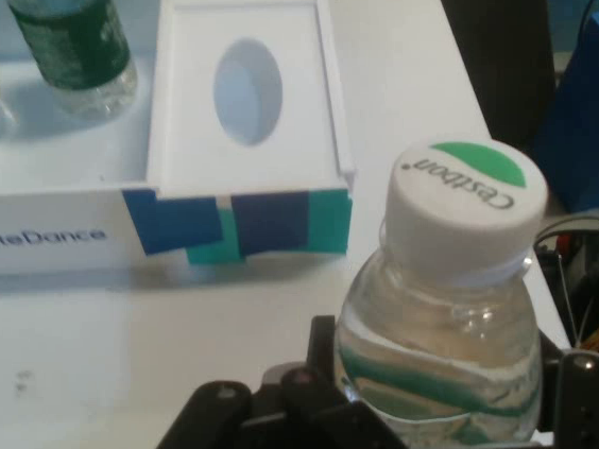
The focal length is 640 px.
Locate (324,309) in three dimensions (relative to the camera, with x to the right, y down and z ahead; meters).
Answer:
(0.015, 0.050, 0.379)

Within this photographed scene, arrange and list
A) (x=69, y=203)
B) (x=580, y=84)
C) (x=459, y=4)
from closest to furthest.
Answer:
1. (x=69, y=203)
2. (x=580, y=84)
3. (x=459, y=4)

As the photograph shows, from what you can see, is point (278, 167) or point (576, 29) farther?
point (576, 29)

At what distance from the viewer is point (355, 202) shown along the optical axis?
1.394 feet

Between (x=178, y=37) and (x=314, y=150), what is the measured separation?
119 millimetres

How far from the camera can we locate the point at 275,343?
36.6 cm

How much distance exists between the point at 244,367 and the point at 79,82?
217 millimetres

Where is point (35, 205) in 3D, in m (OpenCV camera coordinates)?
(-0.135, -0.010, 0.333)

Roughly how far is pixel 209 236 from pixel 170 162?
4.9cm

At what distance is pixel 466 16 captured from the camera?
3.772 feet

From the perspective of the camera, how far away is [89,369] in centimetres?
35.4

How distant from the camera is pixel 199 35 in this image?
1.317 feet

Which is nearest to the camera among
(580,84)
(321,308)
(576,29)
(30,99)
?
(321,308)

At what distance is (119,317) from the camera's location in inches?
14.66

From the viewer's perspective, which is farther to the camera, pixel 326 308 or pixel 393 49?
pixel 393 49

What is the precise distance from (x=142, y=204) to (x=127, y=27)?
20.2 centimetres

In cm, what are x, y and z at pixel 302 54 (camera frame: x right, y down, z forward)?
(0.2, -10.4, 39.6)

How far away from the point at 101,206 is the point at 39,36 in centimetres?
12.7

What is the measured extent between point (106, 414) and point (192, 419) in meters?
0.245

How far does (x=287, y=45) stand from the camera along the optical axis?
401 millimetres

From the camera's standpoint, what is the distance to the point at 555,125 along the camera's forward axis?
1.124 m

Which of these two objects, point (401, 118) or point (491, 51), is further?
point (491, 51)

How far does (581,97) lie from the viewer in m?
1.035
